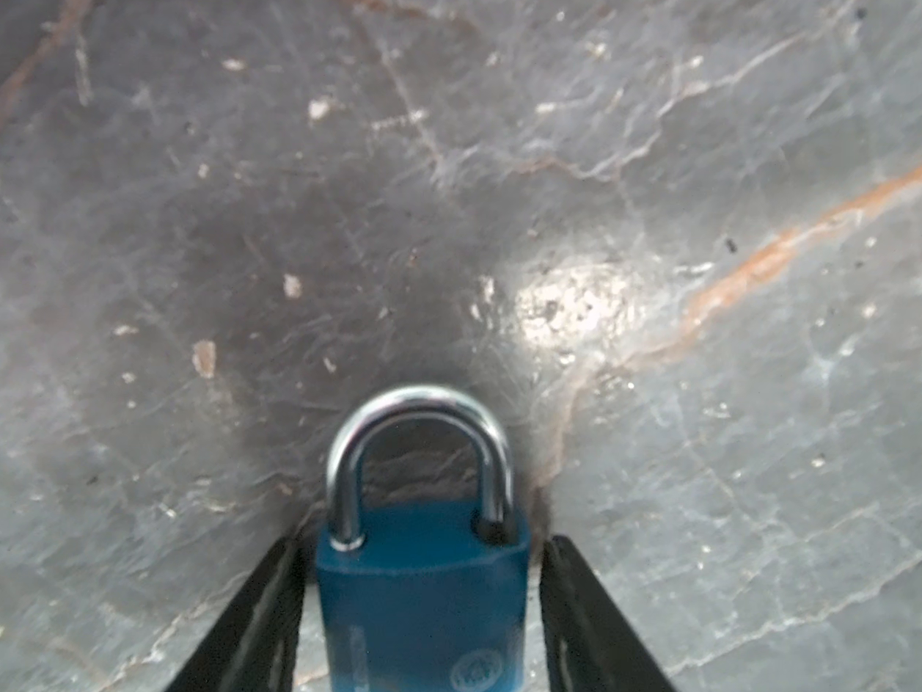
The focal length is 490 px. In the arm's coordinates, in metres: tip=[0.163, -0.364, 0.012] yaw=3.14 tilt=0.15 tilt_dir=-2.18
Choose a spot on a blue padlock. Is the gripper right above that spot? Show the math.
Blue padlock: pixel (421, 572)
Where the gripper would land: (414, 571)
Offset right in the picture ~ 0.000 m
Offset up in the picture ~ 0.011 m
Picture right, in the arm's axes = (cos(yaw), sin(yaw)) = (cos(3.14), sin(3.14)) = (-1.000, 0.002)
Picture up, in the arm's axes = (-sin(yaw), cos(yaw)) = (-0.002, -1.000)
Move = offset right * picture right + offset up * picture up = 0.000 * (-1.000, 0.002) + 0.011 * (-0.002, -1.000) = (0.000, -0.011) m
New position = tip + move = (0.163, -0.364) + (0.000, -0.011) = (0.163, -0.375) m
Distance to move = sqrt(0.000**2 + (-0.011)**2) = 0.011 m
Lined up (within 0.02 m)? 0.011 < 0.02, so yes
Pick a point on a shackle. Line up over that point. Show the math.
Shackle: pixel (416, 401)
Where the gripper would land: (414, 571)
Offset right in the picture ~ 0.000 m
Offset up in the picture ~ 0.034 m
Picture right, in the arm's axes = (cos(yaw), sin(yaw)) = (cos(3.14), sin(3.14)) = (-1.000, 0.002)
Picture up, in the arm's axes = (-sin(yaw), cos(yaw)) = (-0.002, -1.000)
Move = offset right * picture right + offset up * picture up = 0.000 * (-1.000, 0.002) + 0.034 * (-0.002, -1.000) = (0.000, -0.034) m
New position = tip + move = (0.163, -0.364) + (0.000, -0.034) = (0.163, -0.398) m
Distance to move = sqrt(0.000**2 + (-0.034)**2) = 0.034 m
Lined up already (within 0.02 m)? 0.034 >= 0.02, so no
